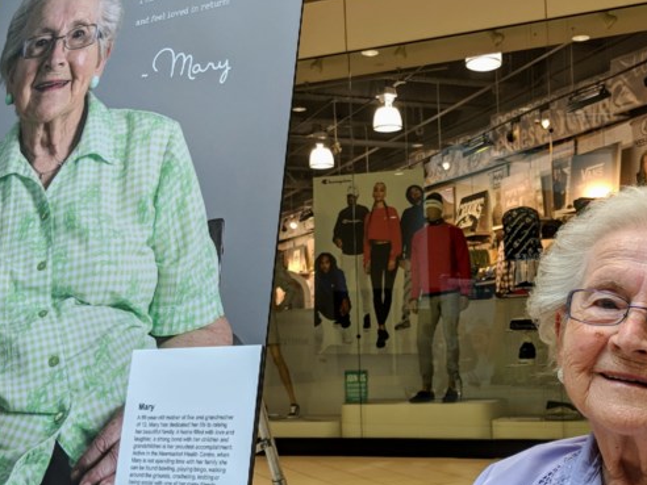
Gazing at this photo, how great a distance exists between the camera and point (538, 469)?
1418 millimetres

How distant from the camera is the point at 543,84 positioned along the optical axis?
299 inches

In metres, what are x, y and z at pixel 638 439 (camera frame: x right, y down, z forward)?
(0.46, 0.29, 1.29)

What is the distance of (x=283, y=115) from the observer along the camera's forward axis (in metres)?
1.81

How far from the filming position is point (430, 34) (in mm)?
7697

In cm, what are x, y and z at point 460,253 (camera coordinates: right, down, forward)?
(123, 9, 814)

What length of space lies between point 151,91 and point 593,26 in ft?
19.3

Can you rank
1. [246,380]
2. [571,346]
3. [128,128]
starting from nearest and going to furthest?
[571,346] → [246,380] → [128,128]

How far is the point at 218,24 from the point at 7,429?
960 mm

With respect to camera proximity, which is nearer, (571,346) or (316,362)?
(571,346)

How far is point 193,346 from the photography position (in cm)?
180

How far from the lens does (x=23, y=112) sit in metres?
2.20

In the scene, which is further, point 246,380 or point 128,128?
point 128,128

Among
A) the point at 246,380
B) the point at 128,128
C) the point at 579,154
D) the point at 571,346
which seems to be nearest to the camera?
the point at 571,346

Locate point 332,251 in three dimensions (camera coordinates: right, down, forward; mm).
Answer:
(86, 90, 8751)

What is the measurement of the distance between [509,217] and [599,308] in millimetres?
6693

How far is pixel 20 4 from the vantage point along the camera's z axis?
7.55 ft

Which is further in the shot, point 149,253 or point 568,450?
point 149,253

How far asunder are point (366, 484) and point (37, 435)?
18.3ft

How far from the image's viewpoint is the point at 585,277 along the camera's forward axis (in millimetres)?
1383

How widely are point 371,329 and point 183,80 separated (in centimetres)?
669

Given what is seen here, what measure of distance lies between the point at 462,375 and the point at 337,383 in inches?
50.6

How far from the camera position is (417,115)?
27.3 ft
